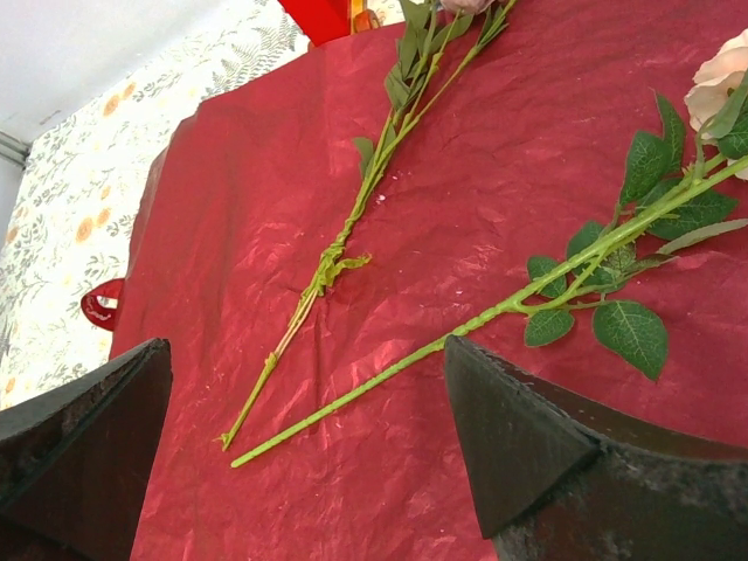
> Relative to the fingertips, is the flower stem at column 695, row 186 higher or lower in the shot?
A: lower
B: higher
B: higher
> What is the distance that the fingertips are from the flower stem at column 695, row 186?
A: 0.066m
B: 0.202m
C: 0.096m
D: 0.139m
B: 0.202m
